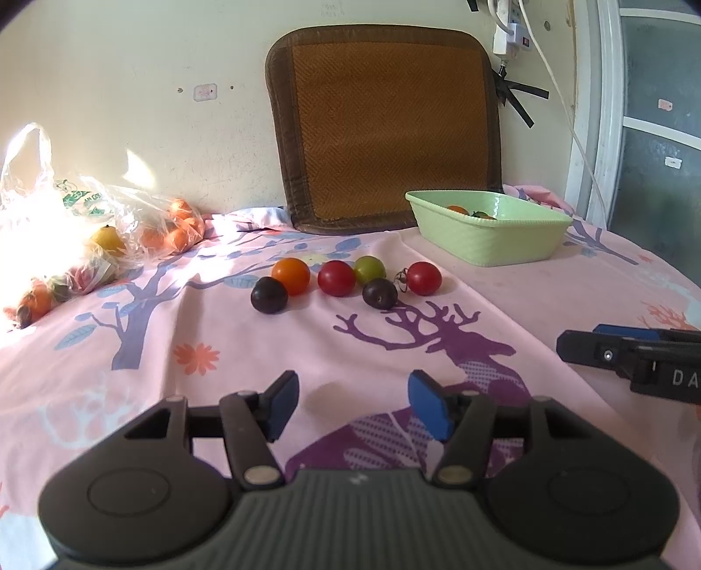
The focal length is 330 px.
distance from camera to the pale green tub at pixel (x=491, y=239)? The camera is 288 millimetres from the pale green tub at pixel (x=491, y=239).
distance camera the point at (x=258, y=162) Roughly 427 millimetres.
Which is further into the scene, the point at (x=585, y=186) or the point at (x=126, y=137)? The point at (x=585, y=186) is farther.
The brown woven mat at pixel (x=386, y=132) from the pale green tub at pixel (x=491, y=239), distance? My estimate is 261 millimetres.
Under 200 millimetres from the camera, the brown woven mat at pixel (x=386, y=132)? nope
The point at (x=410, y=295): less than 150 millimetres from camera? nope
When you look at this photo, can you tell me which of the two, the point at (x=452, y=199) or the point at (x=609, y=404), is positioned farther away from the camera that took it? The point at (x=452, y=199) is further.
